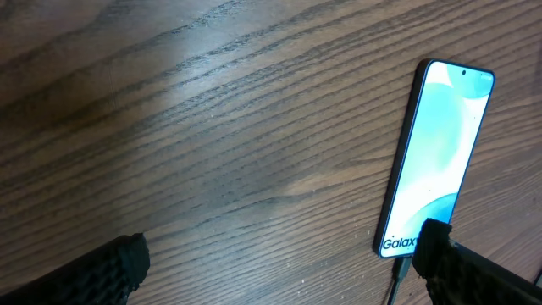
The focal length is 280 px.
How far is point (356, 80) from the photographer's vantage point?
17.7 centimetres

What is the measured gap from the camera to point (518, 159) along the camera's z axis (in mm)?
271

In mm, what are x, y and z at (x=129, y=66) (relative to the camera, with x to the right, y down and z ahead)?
(-67, -41, 129)

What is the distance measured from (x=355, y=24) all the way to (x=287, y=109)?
0.066m

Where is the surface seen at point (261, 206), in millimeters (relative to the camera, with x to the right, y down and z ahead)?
(-6, 34, 176)

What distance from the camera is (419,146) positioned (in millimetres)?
203

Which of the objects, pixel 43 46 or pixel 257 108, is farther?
pixel 257 108

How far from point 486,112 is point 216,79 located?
233 mm

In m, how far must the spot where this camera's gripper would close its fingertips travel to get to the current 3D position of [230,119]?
0.081

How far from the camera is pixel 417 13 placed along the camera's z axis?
18.0cm

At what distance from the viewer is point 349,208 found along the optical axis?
0.205m

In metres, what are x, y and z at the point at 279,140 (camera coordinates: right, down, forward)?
(0.005, -0.008, 0.168)

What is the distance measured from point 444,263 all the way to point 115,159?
14.6cm

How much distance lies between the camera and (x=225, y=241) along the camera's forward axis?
17.4 centimetres

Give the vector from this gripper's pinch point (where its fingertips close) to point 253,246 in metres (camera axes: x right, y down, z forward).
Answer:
(-0.011, 0.028, 0.088)

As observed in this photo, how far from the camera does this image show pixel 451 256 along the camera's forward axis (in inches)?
3.32

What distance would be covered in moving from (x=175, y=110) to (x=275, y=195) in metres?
0.080

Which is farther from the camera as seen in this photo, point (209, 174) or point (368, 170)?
point (368, 170)

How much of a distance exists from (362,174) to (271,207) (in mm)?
72

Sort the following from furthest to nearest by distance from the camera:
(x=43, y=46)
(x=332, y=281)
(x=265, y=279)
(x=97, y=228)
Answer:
(x=332, y=281), (x=265, y=279), (x=97, y=228), (x=43, y=46)

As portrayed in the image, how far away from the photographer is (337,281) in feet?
0.730

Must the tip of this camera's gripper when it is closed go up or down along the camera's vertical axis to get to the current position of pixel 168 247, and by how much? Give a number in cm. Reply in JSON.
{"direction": "down", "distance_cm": 2.2}

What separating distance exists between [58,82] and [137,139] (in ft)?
0.133

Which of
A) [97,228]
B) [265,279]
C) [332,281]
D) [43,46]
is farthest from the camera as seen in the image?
[332,281]

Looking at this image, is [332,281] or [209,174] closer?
[209,174]

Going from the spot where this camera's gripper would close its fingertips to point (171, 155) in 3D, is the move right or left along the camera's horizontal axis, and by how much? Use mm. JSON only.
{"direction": "left", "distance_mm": 53}

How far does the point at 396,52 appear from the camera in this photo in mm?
182
